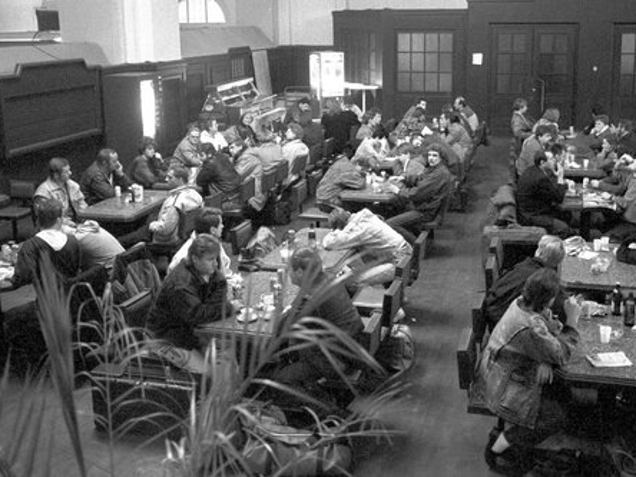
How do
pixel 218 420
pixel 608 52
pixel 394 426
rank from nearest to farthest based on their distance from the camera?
pixel 218 420 < pixel 394 426 < pixel 608 52

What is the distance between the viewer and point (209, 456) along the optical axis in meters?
2.80

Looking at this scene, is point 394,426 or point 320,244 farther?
point 320,244

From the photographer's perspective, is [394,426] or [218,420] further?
[394,426]

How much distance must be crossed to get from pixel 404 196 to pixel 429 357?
121 inches

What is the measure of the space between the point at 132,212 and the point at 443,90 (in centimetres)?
1246

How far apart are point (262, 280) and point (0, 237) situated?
4.81m

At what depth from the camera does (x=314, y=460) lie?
4.58 m

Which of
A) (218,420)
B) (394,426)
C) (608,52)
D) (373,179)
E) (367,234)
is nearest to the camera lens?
(218,420)

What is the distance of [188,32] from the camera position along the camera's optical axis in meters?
18.7

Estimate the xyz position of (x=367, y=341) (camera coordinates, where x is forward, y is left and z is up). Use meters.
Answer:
(5.85, -0.32, -0.67)

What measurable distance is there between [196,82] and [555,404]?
13.8 m

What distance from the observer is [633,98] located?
18.6 m

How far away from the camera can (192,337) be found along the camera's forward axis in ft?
20.3

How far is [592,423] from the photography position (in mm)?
5800

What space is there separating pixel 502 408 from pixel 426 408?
1.30 meters

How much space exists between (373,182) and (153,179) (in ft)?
9.03

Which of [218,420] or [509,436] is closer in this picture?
[218,420]

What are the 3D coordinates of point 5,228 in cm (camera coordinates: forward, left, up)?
(1080, 366, 12)

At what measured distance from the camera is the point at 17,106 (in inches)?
471

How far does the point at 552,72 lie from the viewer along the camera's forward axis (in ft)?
62.9

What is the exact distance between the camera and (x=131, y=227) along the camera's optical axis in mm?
10132

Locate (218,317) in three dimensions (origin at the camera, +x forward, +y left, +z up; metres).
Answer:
(6.08, 0.66, -0.53)
